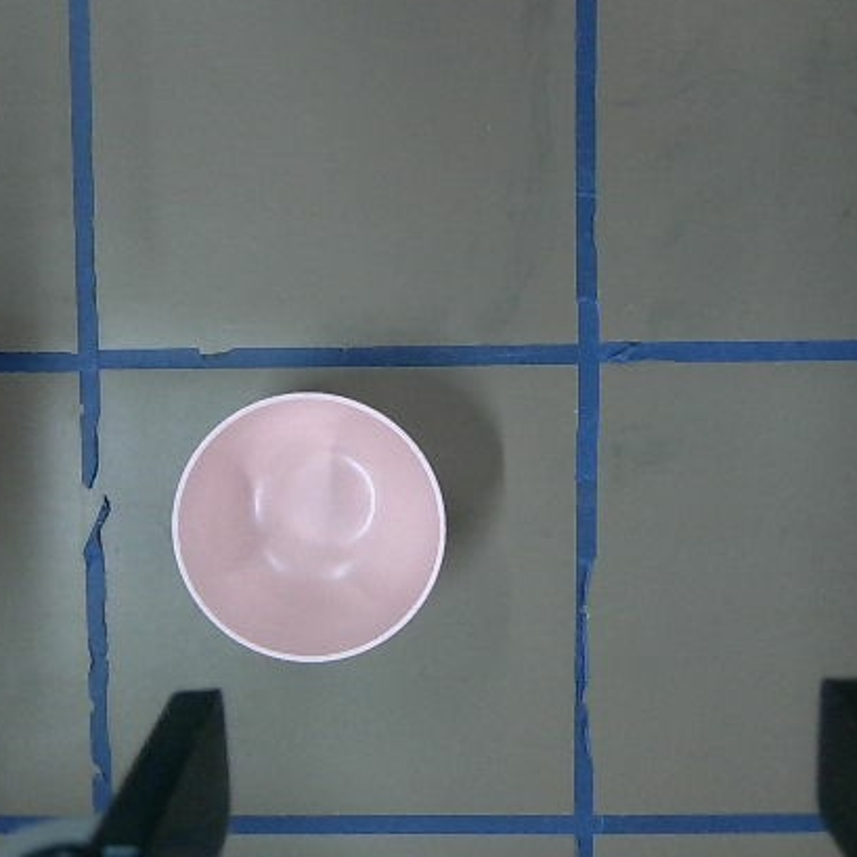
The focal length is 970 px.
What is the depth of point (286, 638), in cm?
43.7
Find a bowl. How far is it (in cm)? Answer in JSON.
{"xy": [309, 526], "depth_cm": 47.3}
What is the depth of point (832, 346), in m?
0.466
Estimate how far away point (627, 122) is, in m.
0.460
